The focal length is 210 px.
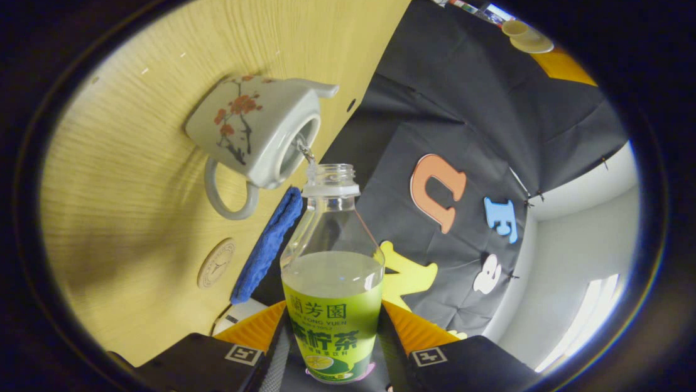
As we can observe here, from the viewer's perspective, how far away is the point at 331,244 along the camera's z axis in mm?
102

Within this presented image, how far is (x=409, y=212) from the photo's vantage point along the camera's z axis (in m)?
0.794

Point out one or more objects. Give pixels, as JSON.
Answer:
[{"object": "round coaster", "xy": [216, 263]}, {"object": "green-labelled water bottle", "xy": [331, 296]}]

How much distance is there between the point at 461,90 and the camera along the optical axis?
763 millimetres

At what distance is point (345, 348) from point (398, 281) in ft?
2.261

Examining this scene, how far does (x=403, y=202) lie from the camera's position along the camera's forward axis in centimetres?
79.8

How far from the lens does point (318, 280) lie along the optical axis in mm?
93

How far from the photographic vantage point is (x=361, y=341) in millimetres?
96

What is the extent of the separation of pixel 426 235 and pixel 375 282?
2.539 feet

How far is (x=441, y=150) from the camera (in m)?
0.937

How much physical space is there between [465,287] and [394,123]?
0.981 meters

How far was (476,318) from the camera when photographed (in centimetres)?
78.4

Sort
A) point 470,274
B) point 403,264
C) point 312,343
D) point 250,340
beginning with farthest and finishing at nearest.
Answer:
point 470,274 > point 403,264 > point 312,343 > point 250,340

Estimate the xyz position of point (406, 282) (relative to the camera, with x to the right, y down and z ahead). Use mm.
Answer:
(237, 378, 706)

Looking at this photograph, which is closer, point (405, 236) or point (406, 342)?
point (406, 342)

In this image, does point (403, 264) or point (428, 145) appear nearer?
point (403, 264)

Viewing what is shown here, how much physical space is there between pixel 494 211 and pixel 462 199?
0.335 meters

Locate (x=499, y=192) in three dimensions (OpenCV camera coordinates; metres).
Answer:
(0.986, -0.055, 1.049)
